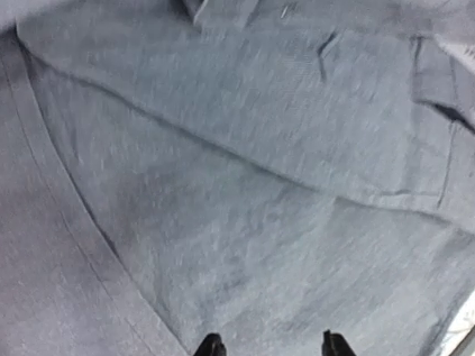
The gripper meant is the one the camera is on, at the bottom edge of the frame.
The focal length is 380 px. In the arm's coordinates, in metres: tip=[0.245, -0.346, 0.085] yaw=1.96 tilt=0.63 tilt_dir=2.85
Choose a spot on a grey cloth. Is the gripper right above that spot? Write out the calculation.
Grey cloth: at (252, 164)
Spot straight below the gripper: (201, 274)
Offset right in the image ≈ 0.025 m
Offset up in the image ≈ 0.050 m
Image right, in the arm's axes = (cos(yaw), sin(yaw)) = (cos(1.96), sin(1.96)) = (-0.379, 0.925)
Image up, in the arm's axes = (-sin(yaw), cos(yaw)) = (-0.925, -0.379)
Move = offset right · image right + offset up · image up = 0.025 · (-0.379, 0.925) + 0.050 · (-0.925, -0.379) = (-0.056, 0.004) m
Target = tip + move = (0.245, -0.346) + (-0.056, 0.004) = (0.189, -0.342) m
Distance to move = √((-0.056)² + 0.004²) = 0.056 m
Lined up (within 0.02 m)? 0.056 ≥ 0.02, so no
